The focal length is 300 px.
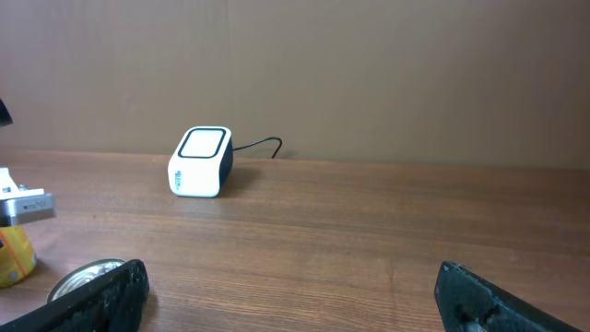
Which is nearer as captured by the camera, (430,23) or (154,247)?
(154,247)

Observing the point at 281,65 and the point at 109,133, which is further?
the point at 109,133

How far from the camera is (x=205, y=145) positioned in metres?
0.526

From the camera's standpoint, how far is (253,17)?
1.828 feet

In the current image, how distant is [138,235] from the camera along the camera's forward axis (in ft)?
1.373

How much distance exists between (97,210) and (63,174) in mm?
203

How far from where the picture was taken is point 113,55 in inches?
24.55

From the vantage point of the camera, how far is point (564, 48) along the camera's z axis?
0.509m

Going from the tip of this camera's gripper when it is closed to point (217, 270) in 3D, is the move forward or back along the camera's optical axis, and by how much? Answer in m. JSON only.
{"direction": "forward", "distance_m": 0.261}

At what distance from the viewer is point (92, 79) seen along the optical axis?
0.651 m

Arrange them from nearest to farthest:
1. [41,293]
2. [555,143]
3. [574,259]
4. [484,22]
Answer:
[41,293]
[574,259]
[484,22]
[555,143]

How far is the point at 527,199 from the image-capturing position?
1.592ft

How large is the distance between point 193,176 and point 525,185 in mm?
578

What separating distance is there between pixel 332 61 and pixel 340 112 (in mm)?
100

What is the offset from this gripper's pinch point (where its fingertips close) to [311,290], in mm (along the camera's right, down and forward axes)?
(21, 103, 231)

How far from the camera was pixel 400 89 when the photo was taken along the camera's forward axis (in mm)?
574

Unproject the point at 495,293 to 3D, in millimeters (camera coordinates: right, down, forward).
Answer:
(48, 31, 70)

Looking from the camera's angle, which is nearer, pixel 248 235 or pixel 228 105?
pixel 248 235

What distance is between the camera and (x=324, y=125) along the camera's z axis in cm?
62.4

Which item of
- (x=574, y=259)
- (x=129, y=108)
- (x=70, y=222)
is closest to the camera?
(x=574, y=259)

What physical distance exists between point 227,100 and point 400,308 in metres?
0.498

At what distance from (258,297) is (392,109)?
17.28 inches

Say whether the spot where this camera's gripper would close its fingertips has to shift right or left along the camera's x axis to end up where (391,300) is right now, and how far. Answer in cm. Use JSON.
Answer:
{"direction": "right", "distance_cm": 10.4}

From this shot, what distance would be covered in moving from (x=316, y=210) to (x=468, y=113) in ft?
1.194

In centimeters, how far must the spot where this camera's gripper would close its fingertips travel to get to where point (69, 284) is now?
31.2

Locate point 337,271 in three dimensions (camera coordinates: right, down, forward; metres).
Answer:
(0.054, 0.125, 0.351)

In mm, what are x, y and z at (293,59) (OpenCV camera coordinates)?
(3, -204, 578)
